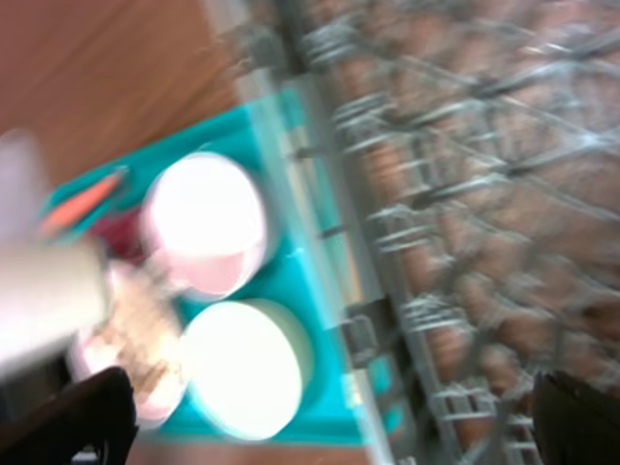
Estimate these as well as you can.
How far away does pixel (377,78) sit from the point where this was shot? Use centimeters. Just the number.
32.6
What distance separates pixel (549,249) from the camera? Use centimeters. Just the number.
28.2
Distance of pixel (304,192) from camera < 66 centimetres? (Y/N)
Y
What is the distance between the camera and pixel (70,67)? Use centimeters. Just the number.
51.6
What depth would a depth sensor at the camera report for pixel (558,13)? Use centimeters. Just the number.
26.0
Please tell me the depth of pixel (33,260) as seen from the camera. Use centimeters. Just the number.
26.4
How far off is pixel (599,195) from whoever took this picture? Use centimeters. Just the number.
26.2
